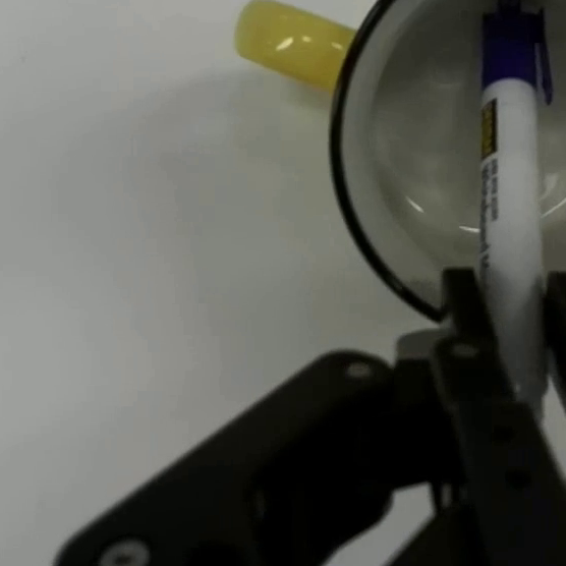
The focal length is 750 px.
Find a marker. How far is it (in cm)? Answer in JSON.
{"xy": [515, 55], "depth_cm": 19.7}
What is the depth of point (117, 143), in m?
0.25
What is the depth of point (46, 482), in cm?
27.4
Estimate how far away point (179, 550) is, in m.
0.08
